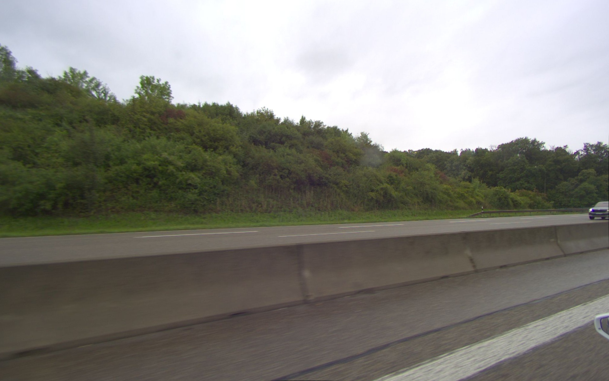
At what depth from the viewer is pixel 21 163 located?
64.8 feet

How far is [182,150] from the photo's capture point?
27348mm

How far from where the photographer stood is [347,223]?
21825mm

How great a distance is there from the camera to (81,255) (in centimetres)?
869

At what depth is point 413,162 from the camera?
4877cm

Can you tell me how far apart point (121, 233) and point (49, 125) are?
730 inches

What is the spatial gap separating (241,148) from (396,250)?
29.4m

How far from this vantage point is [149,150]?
24.9 meters

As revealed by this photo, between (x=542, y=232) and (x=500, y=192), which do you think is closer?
(x=542, y=232)

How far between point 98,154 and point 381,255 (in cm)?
2220

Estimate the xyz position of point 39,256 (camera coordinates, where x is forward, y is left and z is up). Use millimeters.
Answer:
(8518, 7296, -1673)

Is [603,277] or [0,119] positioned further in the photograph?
[0,119]

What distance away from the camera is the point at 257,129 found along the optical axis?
127ft

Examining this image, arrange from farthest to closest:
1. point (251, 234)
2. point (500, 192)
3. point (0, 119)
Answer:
point (500, 192)
point (0, 119)
point (251, 234)

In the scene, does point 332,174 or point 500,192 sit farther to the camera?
point 500,192

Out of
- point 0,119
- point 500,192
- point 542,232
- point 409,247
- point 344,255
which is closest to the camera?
point 344,255

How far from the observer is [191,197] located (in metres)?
23.9

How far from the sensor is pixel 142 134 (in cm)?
2885

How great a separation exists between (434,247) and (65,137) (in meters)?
29.9

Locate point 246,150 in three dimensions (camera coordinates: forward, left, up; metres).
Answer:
(33.89, 6.55, 4.39)

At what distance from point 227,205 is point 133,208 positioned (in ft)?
22.8

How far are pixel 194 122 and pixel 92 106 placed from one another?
10828 millimetres

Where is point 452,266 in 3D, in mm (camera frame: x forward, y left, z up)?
(6165, -2878, -1399)
